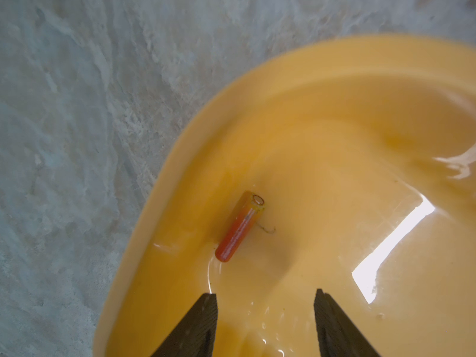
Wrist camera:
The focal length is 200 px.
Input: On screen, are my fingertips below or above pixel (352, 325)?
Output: Above
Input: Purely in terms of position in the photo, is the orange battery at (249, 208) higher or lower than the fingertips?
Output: Higher
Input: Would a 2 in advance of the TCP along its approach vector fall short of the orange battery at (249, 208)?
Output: No
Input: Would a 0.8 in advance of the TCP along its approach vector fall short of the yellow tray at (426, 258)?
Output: No
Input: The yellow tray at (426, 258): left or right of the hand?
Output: Right
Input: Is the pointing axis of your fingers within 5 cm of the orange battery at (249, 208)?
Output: Yes
